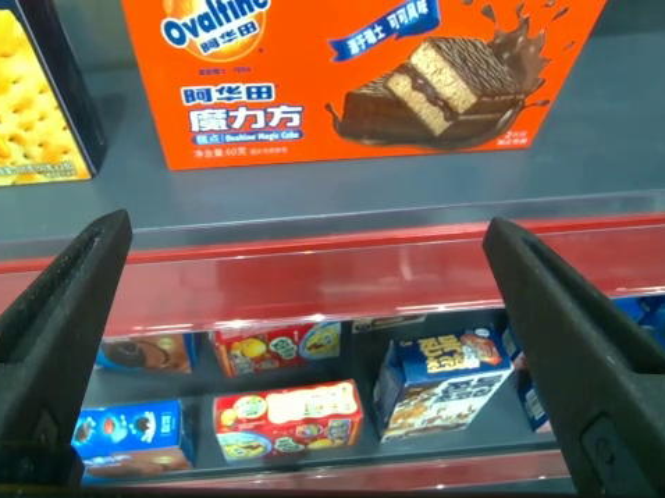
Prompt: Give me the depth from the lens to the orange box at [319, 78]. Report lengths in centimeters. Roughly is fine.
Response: 22

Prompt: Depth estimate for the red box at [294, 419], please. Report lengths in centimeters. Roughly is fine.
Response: 46

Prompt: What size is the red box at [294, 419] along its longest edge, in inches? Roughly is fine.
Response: 6

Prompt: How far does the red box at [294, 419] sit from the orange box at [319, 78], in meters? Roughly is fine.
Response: 0.34

